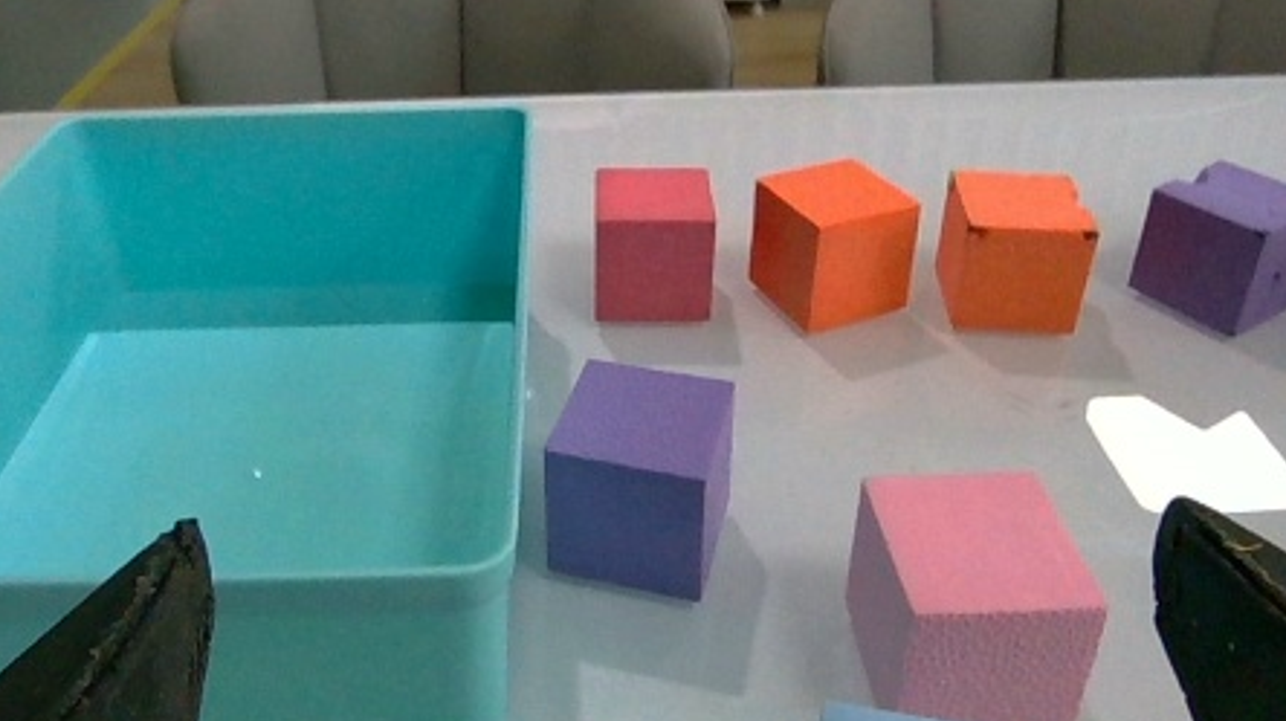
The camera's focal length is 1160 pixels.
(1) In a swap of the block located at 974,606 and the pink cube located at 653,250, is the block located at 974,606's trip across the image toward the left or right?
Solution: left
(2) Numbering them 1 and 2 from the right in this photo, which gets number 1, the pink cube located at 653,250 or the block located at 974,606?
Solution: the block
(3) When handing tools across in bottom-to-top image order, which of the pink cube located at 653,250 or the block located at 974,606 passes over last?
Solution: the pink cube
